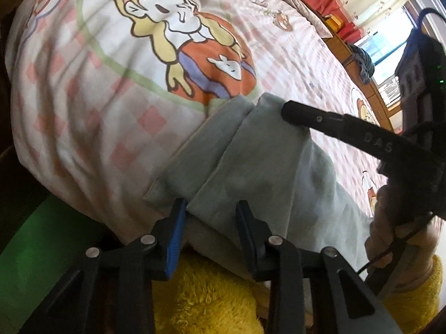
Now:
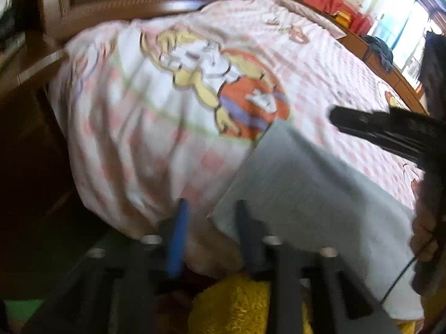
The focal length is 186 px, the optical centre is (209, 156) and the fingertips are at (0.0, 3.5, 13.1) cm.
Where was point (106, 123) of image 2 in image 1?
[48, 67]
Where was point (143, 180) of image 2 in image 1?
[74, 135]
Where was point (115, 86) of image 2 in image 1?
[68, 26]
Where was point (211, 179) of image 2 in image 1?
[148, 141]
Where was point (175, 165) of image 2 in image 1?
[109, 119]
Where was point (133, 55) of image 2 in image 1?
out of view
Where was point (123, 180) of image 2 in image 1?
[55, 134]
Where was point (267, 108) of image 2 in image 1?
[231, 74]
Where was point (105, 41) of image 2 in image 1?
out of view
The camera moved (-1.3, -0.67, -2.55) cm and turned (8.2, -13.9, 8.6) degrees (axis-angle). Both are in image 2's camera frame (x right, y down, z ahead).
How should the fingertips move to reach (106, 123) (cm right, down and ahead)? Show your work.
Match in image 1: (48, 67)
Lens distortion: too large to triangulate
Depth ≈ 16.5 cm
Right of the camera ≈ -10.4 cm
Down from the camera ≈ -3.3 cm
Offset = (right, down, depth) − fingertips = (-10.4, -3.3, 16.5) − (0.0, 3.5, 13.1) = (-10.4, -6.8, 3.4) cm
Would the fingertips close on that exact spot? no
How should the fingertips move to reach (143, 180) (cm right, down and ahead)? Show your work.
Match in image 1: (74, 135)
Lens distortion: too large to triangulate
Depth ≈ 16.9 cm
Right of the camera ≈ -6.3 cm
Down from the camera ≈ 2.3 cm
Offset = (right, down, depth) − fingertips = (-6.3, 2.3, 16.9) − (0.0, 3.5, 13.1) = (-6.3, -1.2, 3.8) cm
Would the fingertips close on that exact spot? no
